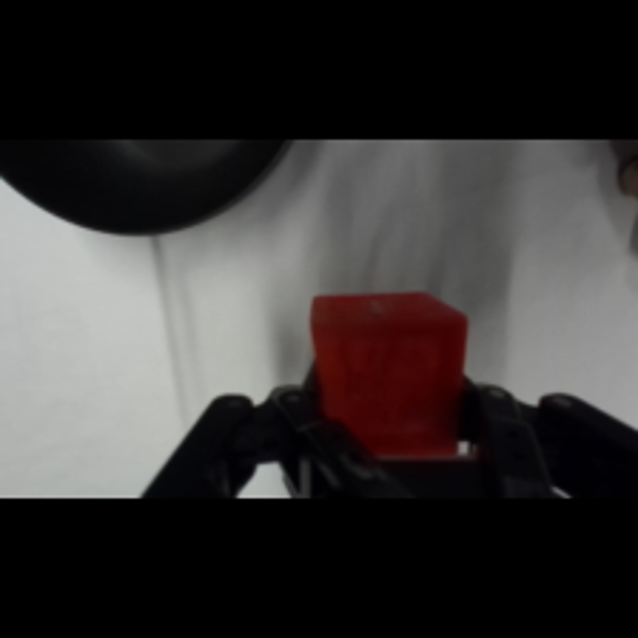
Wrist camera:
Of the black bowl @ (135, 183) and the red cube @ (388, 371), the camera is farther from the black bowl.
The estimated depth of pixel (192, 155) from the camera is 20.2 cm.
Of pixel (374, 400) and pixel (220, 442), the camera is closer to pixel (220, 442).
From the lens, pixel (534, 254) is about 20.3 cm away.
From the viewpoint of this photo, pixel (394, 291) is 21.4 cm away.
